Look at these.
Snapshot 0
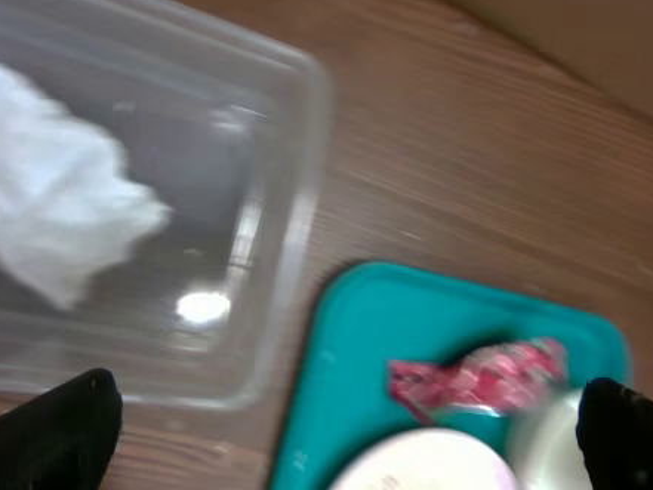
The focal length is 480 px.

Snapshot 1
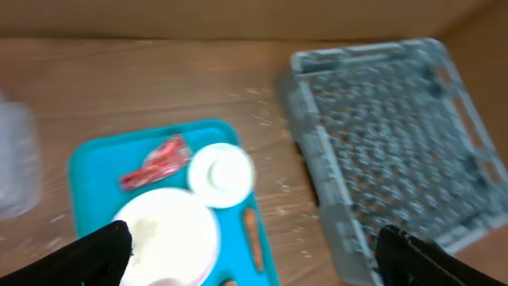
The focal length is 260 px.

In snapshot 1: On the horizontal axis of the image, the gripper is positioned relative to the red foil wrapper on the right.
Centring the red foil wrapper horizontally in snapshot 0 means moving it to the left.
